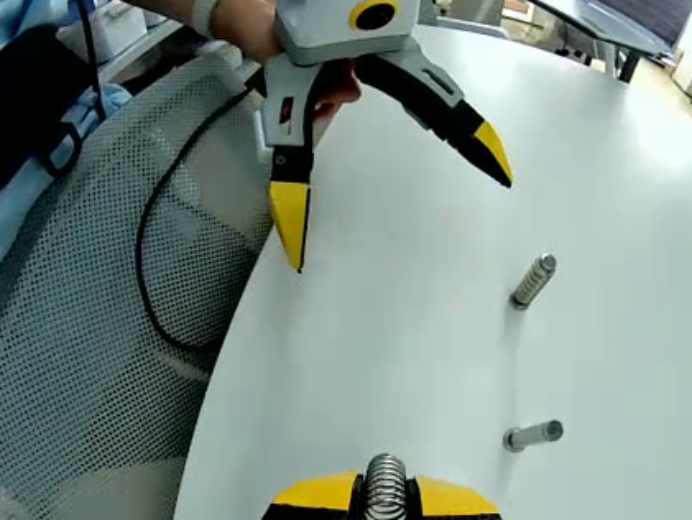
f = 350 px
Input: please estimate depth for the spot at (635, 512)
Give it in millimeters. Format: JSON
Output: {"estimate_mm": 137}
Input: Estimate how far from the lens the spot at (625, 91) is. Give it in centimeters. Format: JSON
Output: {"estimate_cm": 46.1}
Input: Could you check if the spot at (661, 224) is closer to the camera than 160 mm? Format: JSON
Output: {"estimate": false}
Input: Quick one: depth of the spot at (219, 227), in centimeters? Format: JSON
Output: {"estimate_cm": 28.5}
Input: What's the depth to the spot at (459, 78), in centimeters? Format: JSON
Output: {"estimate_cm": 43.4}
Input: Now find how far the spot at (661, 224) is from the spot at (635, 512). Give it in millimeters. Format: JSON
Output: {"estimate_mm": 312}
